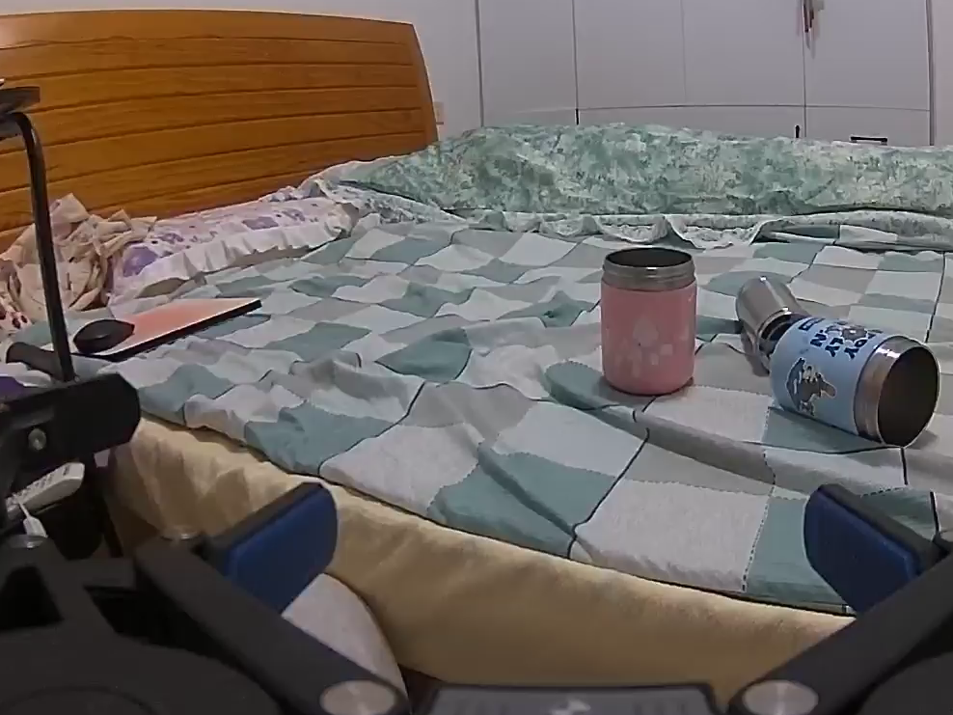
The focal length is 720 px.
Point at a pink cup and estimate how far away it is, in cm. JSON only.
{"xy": [648, 283], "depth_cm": 58.0}
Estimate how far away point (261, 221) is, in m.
1.291
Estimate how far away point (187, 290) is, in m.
1.065
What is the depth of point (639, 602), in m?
0.347
